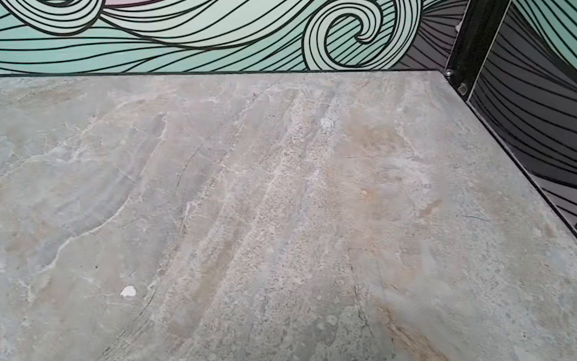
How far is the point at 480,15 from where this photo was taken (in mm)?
434

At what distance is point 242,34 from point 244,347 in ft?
1.107

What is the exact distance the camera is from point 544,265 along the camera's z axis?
0.259m

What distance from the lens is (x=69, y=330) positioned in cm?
19.4

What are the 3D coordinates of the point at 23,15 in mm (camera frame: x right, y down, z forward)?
(-282, -163, 386)

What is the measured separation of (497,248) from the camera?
0.873 feet

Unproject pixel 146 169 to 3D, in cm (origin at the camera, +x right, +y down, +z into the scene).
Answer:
(-11.4, -0.8, 29.1)

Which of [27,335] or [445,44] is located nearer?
[27,335]

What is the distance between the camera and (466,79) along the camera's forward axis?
1.553 ft

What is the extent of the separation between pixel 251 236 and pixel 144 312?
0.267 feet

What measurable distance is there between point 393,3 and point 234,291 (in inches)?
14.20

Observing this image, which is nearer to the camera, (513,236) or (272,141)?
(513,236)

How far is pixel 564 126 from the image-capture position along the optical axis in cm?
34.2

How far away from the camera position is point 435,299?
0.757 feet

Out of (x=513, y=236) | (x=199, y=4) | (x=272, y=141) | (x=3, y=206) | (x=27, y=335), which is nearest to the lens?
(x=27, y=335)

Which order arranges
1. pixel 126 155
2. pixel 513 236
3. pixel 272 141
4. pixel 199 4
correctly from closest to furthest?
pixel 513 236, pixel 126 155, pixel 272 141, pixel 199 4

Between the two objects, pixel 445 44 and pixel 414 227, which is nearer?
pixel 414 227

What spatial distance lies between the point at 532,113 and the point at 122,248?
0.403 meters

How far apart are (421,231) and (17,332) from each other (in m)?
0.260

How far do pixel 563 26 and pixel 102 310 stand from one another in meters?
0.437

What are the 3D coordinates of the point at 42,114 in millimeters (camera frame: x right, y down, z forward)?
(-224, -56, 329)

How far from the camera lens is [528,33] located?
38.6 cm

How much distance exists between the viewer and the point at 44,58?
411 mm
